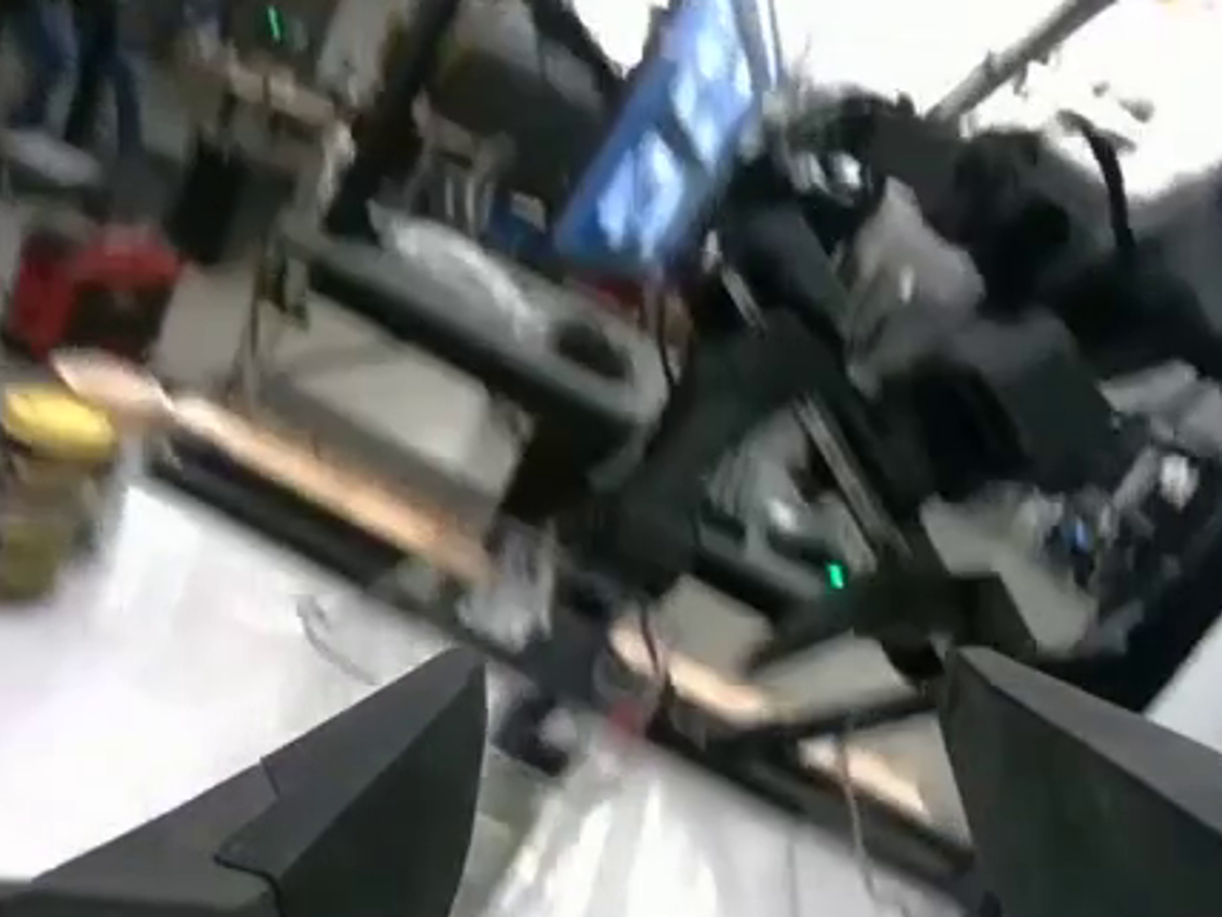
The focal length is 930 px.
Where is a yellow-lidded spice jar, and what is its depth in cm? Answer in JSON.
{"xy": [58, 432], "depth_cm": 46.6}
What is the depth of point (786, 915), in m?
0.590
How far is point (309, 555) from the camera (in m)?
0.698
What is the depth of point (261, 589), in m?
0.628
